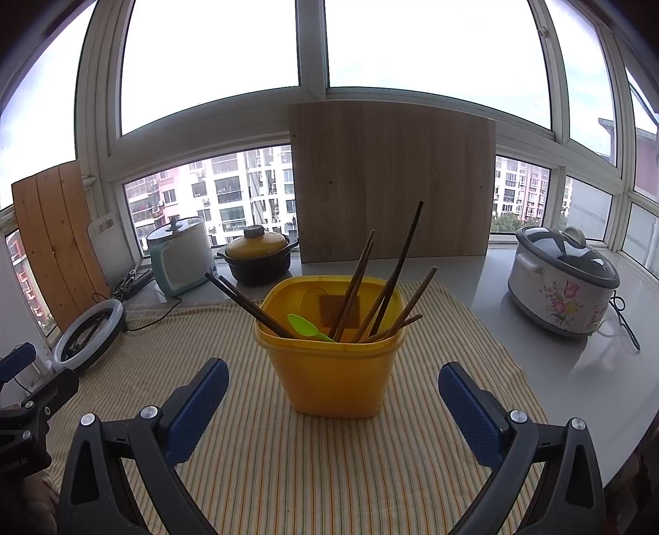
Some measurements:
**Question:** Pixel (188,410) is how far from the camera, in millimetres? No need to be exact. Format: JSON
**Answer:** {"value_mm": 64}

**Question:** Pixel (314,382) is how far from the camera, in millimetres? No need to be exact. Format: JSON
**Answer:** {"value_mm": 232}

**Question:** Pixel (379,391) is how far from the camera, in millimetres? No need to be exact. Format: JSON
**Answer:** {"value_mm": 243}

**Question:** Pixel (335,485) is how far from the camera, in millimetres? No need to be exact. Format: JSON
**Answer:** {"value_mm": 206}

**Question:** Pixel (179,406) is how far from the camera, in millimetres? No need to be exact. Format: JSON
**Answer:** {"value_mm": 63}

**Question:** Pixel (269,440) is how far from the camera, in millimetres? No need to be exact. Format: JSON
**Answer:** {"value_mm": 255}

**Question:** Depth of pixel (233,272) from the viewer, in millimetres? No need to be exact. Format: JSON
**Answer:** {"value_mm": 560}

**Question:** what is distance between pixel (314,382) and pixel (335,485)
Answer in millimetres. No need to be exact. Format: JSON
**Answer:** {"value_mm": 121}

